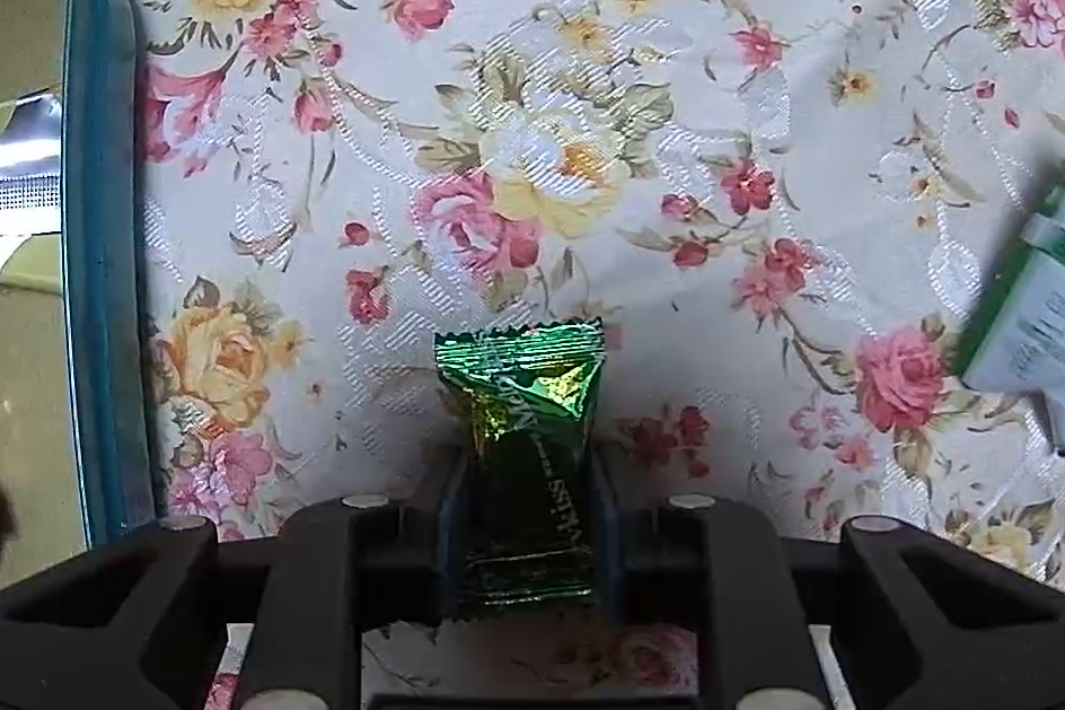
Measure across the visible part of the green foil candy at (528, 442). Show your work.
Real span ≈ 4.9 cm
Opposite edges: (517, 329), (545, 602)
Span in pixels = √((545 − 517)² + (602 − 329)²) = 274 px
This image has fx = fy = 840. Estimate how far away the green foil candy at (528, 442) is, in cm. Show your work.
Depth = focal length × real span ÷ span in pixels = 840 × 4.9 ÷ 274 = 15.0 cm
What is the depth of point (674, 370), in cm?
16.4
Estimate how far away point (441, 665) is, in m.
0.157
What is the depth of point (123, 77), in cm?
15.9
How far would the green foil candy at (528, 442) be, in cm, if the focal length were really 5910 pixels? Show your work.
Depth = focal length × real span ÷ span in pixels = 5910 × 4.9 ÷ 274 = 105.7 cm
